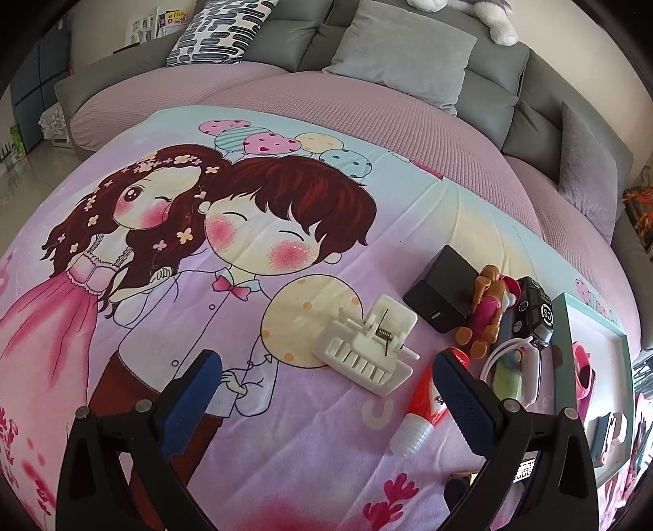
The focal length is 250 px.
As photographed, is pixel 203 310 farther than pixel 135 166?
No

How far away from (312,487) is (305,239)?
160mm

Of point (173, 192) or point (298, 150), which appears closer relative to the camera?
point (173, 192)

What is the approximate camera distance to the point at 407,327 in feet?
0.375

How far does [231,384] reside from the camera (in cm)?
12.2

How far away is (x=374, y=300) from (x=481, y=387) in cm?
10.0

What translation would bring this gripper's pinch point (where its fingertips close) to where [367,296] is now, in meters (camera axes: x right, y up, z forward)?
(0.028, 0.025, 0.037)

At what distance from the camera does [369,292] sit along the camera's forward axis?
0.169 meters

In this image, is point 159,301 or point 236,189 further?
point 236,189

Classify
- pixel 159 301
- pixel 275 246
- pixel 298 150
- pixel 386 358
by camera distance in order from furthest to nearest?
pixel 298 150
pixel 275 246
pixel 159 301
pixel 386 358

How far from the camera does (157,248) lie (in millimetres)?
154

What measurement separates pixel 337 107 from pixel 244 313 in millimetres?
404

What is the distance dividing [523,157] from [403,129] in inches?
24.93

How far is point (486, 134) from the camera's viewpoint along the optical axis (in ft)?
2.013

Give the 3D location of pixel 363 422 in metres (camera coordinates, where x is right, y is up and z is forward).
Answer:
(0.021, -0.079, 0.125)

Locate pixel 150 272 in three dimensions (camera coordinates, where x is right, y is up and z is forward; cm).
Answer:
(-12.2, 0.6, 14.4)

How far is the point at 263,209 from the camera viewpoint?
0.610 ft

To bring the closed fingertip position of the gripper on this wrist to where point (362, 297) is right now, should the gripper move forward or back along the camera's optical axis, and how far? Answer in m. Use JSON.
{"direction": "forward", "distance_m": 0.036}

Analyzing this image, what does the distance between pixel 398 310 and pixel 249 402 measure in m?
0.092

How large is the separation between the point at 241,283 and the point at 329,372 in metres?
0.079

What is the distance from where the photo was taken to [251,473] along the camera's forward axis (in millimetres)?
97

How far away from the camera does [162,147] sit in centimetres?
20.9

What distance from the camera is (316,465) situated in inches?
4.19

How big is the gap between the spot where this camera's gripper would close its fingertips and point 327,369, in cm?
1.8

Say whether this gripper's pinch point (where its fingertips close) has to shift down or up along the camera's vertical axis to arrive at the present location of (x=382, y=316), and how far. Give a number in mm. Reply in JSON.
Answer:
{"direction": "up", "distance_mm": 18}

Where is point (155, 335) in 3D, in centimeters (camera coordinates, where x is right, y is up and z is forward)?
(-10.3, -3.3, 12.5)

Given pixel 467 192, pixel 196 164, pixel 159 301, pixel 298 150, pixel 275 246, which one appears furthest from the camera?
pixel 467 192
